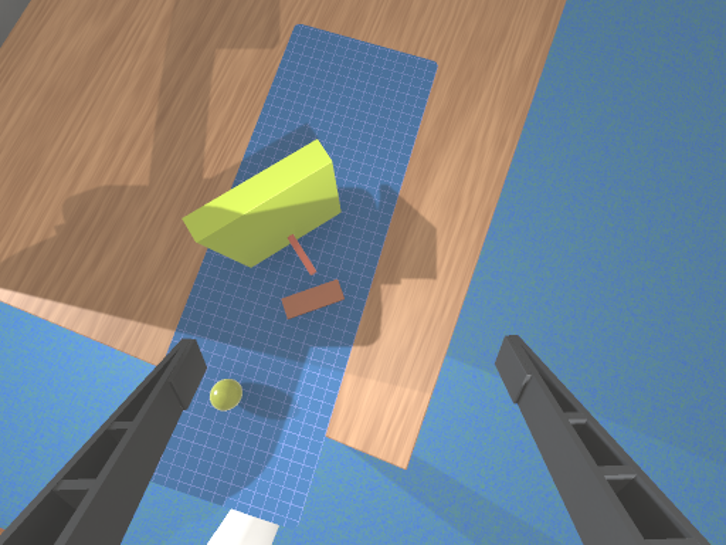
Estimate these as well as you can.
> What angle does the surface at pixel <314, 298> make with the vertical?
89°
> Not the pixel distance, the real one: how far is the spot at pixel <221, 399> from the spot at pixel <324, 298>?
6.2in
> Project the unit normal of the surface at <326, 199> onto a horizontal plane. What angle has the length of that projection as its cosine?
0°
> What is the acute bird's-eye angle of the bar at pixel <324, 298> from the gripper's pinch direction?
19°
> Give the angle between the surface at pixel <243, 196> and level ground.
0°
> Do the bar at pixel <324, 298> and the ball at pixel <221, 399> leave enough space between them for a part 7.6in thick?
no
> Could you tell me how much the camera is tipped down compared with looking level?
82°
